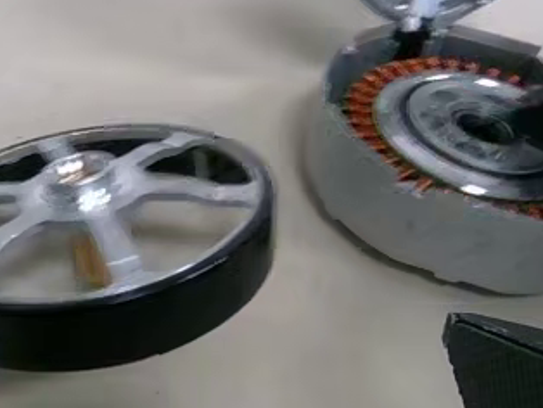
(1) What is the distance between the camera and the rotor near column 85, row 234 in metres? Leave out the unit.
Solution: 0.137
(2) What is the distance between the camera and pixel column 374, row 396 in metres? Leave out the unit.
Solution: 0.151
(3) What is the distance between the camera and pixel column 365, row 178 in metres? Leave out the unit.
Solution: 0.176
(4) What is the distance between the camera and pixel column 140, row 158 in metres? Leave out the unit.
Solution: 0.158
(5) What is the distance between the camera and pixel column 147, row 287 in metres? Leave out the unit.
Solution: 0.118
